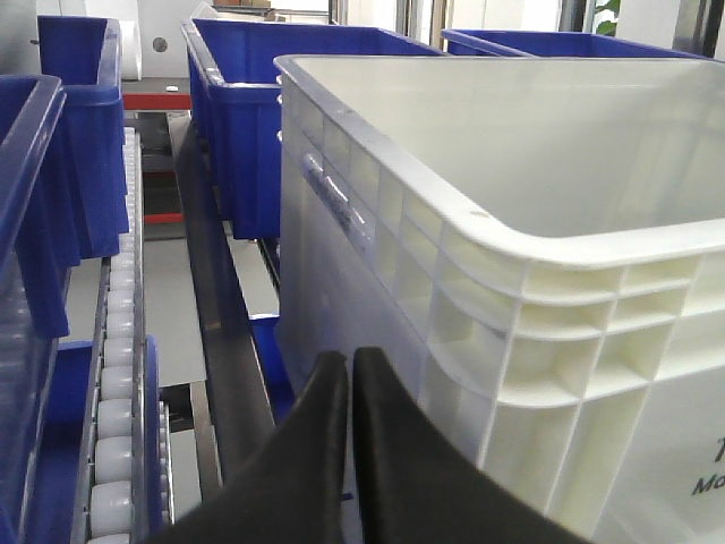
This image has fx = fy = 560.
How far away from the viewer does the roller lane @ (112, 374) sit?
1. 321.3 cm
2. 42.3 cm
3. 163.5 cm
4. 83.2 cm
2
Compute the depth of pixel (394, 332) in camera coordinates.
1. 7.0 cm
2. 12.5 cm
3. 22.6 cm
3
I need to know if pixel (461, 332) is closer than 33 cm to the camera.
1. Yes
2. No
1
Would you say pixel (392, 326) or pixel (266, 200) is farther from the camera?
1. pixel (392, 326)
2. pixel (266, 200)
2
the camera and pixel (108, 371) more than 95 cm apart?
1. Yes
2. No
2
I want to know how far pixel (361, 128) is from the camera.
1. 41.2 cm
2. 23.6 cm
2
